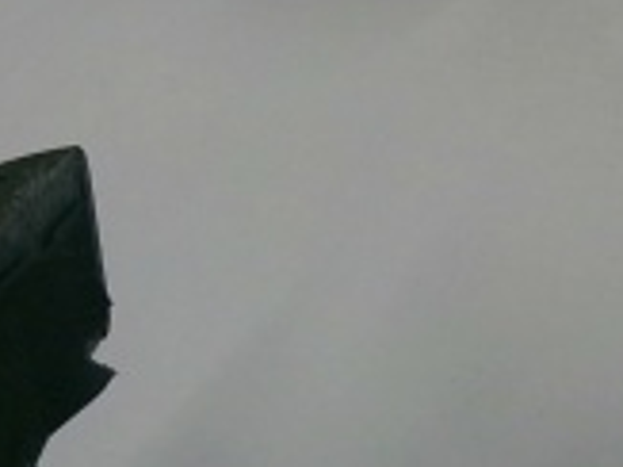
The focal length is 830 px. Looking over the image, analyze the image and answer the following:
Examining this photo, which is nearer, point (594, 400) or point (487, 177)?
point (594, 400)

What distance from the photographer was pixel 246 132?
9.35 inches

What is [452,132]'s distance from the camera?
0.217 m

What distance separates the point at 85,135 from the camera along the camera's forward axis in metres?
0.255

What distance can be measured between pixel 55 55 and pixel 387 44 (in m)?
0.117

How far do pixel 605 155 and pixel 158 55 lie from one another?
151mm

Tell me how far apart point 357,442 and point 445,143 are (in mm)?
88

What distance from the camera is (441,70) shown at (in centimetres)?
23.8

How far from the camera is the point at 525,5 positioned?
0.252m

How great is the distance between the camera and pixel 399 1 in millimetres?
270

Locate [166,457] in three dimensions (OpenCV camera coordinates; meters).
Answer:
(-0.028, 0.044, 0.167)

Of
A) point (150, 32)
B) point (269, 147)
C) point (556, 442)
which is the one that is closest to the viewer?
point (556, 442)

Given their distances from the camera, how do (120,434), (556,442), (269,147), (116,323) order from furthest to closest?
(269,147), (116,323), (120,434), (556,442)

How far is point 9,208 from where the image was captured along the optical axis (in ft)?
0.273

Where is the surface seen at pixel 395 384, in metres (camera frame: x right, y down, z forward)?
(0.017, 0.030, 0.165)

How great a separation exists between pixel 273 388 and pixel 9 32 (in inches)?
7.91

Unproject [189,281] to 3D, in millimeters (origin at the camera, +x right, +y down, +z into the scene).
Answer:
(-28, 11, 201)

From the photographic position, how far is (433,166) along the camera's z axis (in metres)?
0.209

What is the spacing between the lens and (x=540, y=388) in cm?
15.6

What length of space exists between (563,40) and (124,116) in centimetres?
13.3

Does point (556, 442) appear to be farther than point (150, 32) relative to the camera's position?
No

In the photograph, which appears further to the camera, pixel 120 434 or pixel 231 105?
pixel 231 105

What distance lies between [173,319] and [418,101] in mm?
90
